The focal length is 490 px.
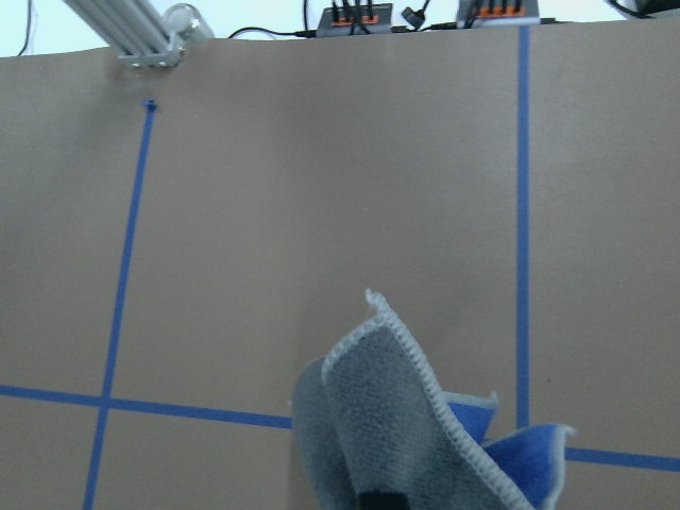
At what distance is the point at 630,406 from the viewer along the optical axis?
39.6 centimetres

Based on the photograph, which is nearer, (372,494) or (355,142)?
(372,494)

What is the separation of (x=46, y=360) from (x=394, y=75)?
0.466 metres

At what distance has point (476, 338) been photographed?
43.1 centimetres

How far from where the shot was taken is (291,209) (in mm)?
494

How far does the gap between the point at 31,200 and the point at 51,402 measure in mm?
229

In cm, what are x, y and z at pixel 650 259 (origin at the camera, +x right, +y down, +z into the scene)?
(26.4, 0.5, 41.8)

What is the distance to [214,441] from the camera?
45.6 centimetres

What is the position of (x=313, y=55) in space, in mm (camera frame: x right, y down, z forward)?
(-29, -213, 529)

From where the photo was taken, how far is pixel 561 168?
450 mm

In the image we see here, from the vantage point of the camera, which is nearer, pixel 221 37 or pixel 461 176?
pixel 461 176

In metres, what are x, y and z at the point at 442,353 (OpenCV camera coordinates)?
(0.089, 0.088, 0.434)

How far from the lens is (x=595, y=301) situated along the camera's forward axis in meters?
0.419

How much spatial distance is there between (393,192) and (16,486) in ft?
1.553

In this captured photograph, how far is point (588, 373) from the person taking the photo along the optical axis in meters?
0.408

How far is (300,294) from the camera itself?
0.472 m

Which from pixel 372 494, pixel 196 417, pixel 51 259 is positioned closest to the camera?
pixel 372 494

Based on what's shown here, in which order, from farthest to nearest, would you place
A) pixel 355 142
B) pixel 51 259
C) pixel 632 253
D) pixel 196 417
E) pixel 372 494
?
pixel 51 259, pixel 355 142, pixel 196 417, pixel 632 253, pixel 372 494

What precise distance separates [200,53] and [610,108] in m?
0.431

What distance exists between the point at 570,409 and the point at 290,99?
0.398 meters

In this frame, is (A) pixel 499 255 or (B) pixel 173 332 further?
(B) pixel 173 332

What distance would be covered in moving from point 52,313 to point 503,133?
497mm

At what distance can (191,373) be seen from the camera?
1.561 ft
